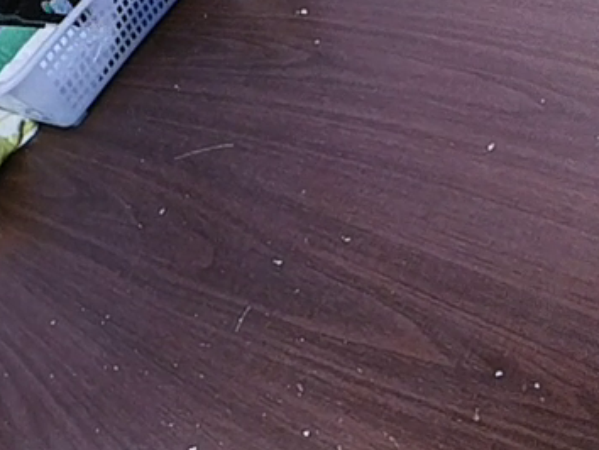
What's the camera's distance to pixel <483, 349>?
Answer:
Approx. 29.3 cm.
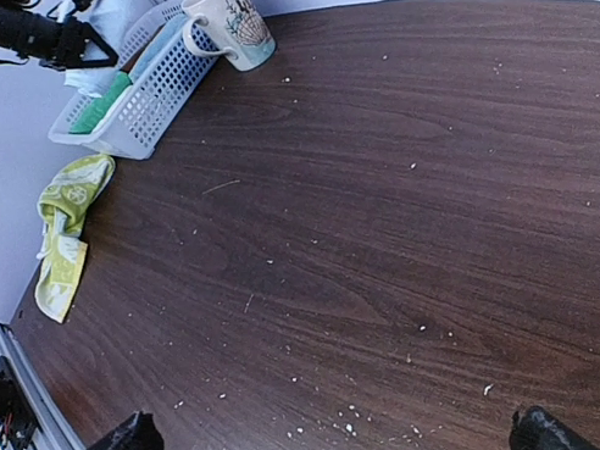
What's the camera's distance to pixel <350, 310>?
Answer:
Approx. 32.3 cm.
